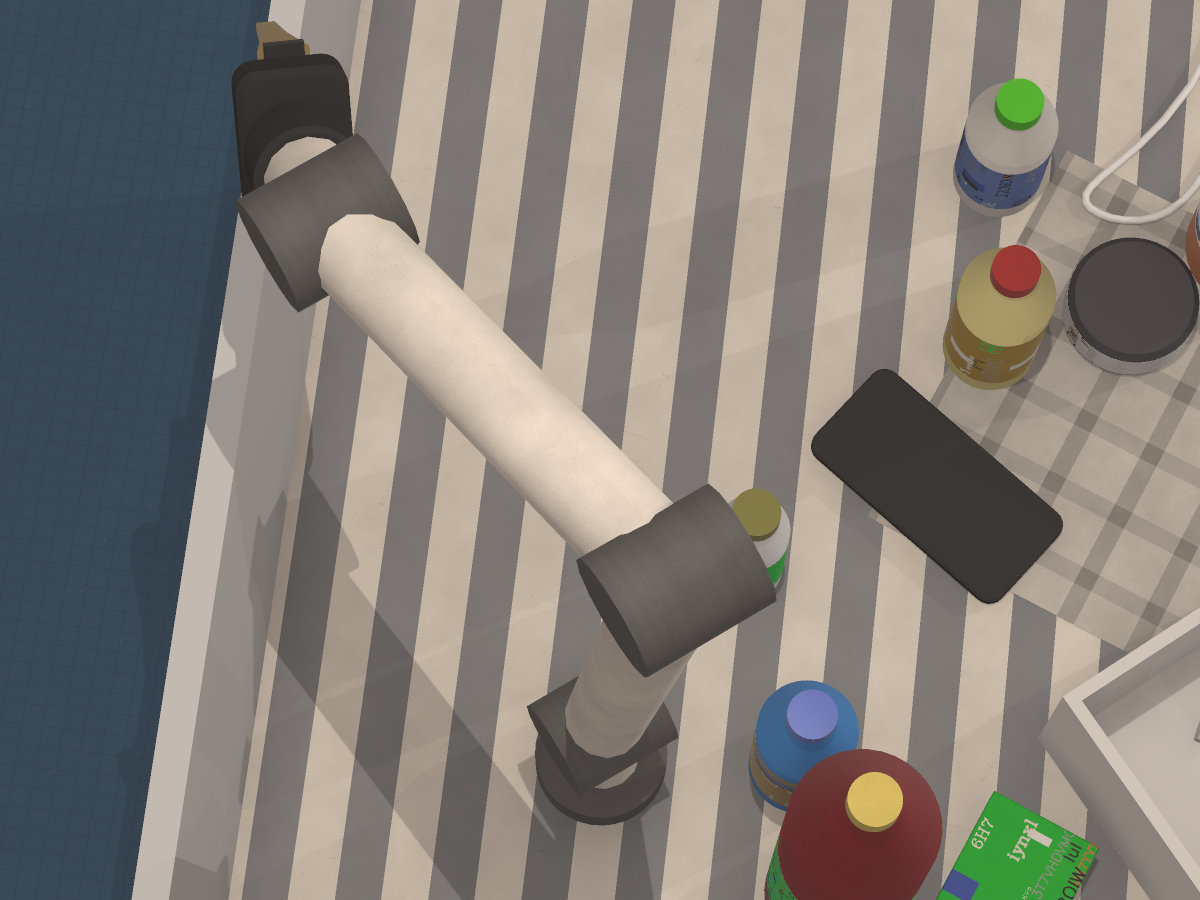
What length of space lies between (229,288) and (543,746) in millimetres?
371

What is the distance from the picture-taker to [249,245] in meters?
2.05

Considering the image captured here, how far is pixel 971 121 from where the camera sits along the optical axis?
2271 millimetres

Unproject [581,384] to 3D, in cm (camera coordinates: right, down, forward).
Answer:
(-1.2, -4.2, 231.8)

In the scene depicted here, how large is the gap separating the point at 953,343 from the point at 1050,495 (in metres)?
0.12

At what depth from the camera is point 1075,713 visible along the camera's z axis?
84.09 inches

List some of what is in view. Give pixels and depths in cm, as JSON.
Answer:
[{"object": "phone", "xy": [937, 486], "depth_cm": 229.2}]

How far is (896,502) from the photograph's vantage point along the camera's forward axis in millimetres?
2288

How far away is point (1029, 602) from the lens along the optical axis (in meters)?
2.28

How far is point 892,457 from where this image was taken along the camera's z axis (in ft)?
7.54

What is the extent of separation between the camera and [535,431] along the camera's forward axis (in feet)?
5.38

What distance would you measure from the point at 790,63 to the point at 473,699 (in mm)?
481

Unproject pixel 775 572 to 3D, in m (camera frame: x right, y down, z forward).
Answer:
(0.110, 0.076, 2.231)

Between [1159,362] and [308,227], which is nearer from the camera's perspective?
[308,227]

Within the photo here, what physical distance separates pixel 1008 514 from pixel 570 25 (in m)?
0.44

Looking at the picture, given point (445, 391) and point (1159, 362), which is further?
point (1159, 362)

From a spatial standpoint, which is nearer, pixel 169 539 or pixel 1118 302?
pixel 1118 302

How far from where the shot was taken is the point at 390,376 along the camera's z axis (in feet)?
7.61
